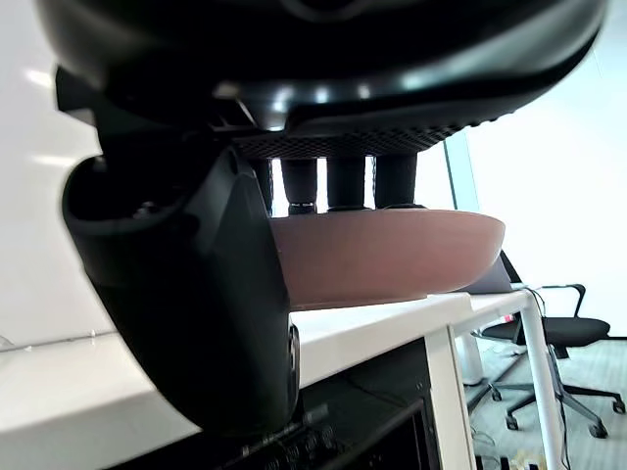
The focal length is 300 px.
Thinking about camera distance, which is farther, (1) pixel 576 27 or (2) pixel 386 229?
(2) pixel 386 229

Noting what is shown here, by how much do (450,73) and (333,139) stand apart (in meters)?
0.029

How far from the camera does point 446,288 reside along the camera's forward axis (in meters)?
0.090

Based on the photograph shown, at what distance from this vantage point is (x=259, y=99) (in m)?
0.051

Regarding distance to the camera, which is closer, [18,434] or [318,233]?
[318,233]

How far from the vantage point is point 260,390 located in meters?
0.065

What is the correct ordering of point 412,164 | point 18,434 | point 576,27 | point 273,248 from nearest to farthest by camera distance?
1. point 576,27
2. point 273,248
3. point 412,164
4. point 18,434

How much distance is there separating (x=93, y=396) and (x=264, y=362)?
20.5 centimetres

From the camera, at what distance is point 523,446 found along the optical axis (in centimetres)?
130.2

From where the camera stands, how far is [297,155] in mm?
85

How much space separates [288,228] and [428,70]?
0.047 m

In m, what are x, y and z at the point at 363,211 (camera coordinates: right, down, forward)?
(0.012, -0.008, 0.080)

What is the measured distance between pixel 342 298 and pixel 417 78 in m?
0.056

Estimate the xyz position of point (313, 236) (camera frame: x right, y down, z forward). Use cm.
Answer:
(-0.1, -0.1, 7.9)

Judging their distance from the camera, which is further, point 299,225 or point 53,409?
point 53,409

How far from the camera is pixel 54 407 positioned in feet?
0.593

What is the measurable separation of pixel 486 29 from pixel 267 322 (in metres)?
0.064

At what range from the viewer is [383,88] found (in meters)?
0.051

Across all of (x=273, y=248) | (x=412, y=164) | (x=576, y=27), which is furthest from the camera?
(x=412, y=164)

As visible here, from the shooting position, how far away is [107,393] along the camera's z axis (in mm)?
199

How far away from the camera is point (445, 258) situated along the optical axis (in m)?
0.085

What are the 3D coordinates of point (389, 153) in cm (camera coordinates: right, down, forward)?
(2.3, -2.8, 9.7)

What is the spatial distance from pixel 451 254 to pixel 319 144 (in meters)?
0.048
